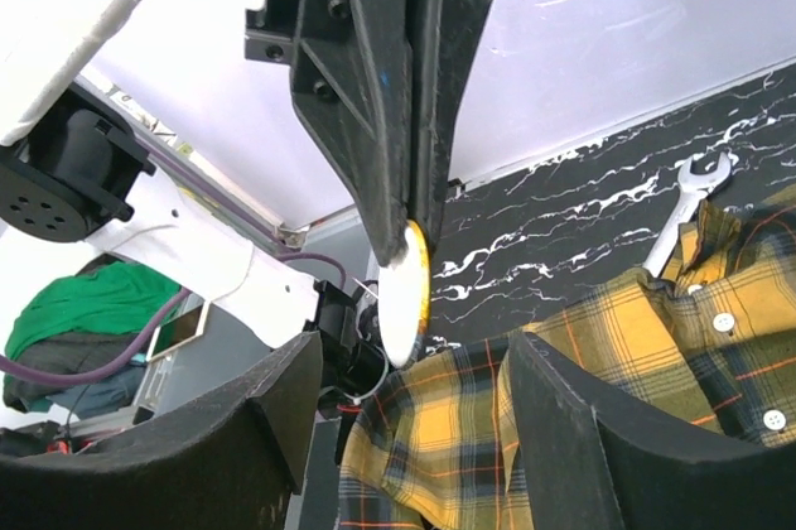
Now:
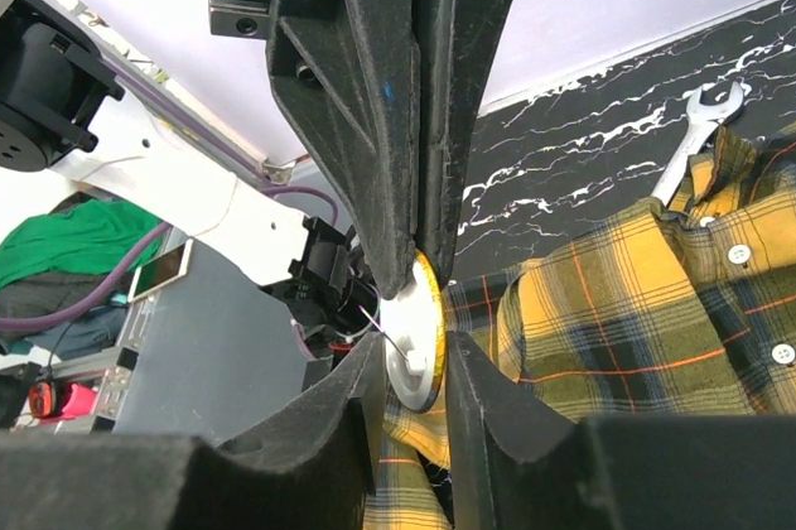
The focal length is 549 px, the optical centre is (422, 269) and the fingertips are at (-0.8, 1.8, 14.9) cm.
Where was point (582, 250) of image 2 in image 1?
[573, 318]
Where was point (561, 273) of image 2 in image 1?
[556, 339]
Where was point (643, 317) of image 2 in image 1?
[635, 383]
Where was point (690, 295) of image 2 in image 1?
[679, 362]
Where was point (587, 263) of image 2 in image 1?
[578, 330]
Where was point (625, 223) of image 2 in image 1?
[613, 293]
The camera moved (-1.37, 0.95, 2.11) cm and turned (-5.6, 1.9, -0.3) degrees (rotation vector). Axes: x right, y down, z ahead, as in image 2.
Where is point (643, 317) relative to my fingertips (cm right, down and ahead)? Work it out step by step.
Match in image 1: (635, 383)
Lens distortion: small
Corrected for the turn = (635, 383) rotated by (5.6, -1.9, 0.3) degrees = (611, 328)
Parallax in x = 611 - 643 = -32 px
Pixels from centre = 611 - 422 = 189 px
Depth = (focal length × move right - pixels from centre × move ahead) / parallax = (549 × (-1.37) - 189 × 2.11) / (-32) = (-752.13 - 398.79) / (-32) = -1150.92 / (-32) = 36.0 cm
Right of the camera ≈ 14.6 cm
Down from the camera ≈ 3.2 cm
Offset = (right, down, depth) - fingertips = (14.6, 3.2, 36.0) - (-0.8, 1.8, 14.9) = (15.4, 1.4, 21.1) cm
Between the fingers? no
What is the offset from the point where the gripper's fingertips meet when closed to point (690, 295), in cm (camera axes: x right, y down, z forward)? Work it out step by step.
Match in image 1: (679, 362)
Lens distortion: small
Corrected for the turn = (679, 362) rotated by (5.6, -1.9, 0.3) degrees = (654, 308)
Parallax in x = 654 - 690 = -36 px
Pixels from centre = 654 - 422 = 232 px
Depth = (focal length × move right - pixels from centre × move ahead) / parallax = (549 × (-1.37) - 232 × 2.11) / (-36) = (-752.13 - 489.52) / (-36) = -1241.65 / (-36) = 34.5 cm
Right of the camera ≈ 17.0 cm
Down from the camera ≈ 1.7 cm
Offset = (right, down, depth) - fingertips = (17.0, 1.7, 34.5) - (-0.8, 1.8, 14.9) = (17.8, -0.1, 19.6) cm
Between the fingers? no
